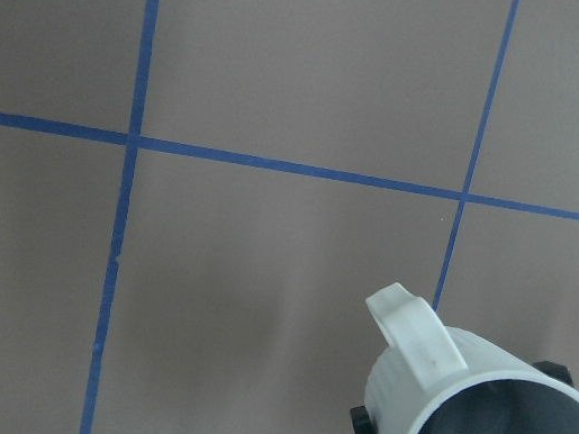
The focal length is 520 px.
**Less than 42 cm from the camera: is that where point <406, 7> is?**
No

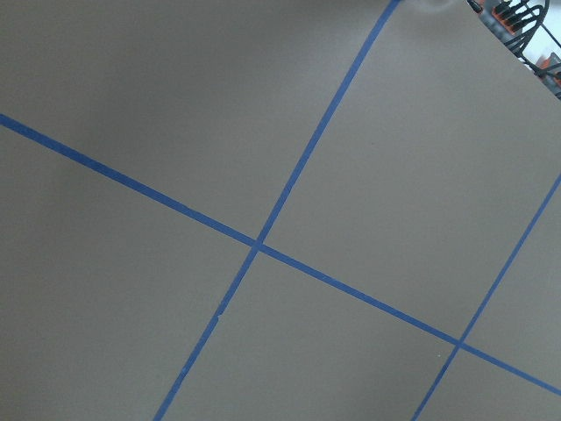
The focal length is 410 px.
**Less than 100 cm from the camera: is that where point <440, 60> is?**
Yes

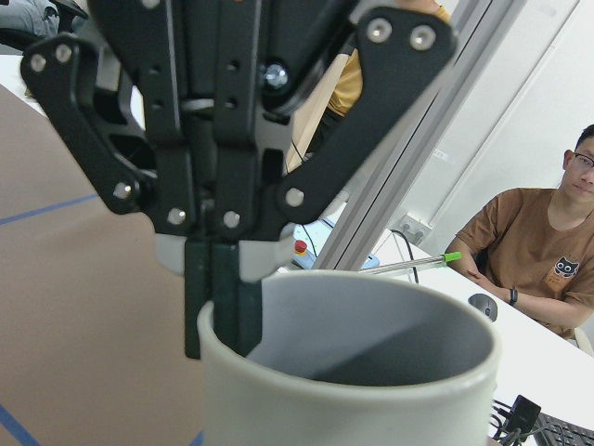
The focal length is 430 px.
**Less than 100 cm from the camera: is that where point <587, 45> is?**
No

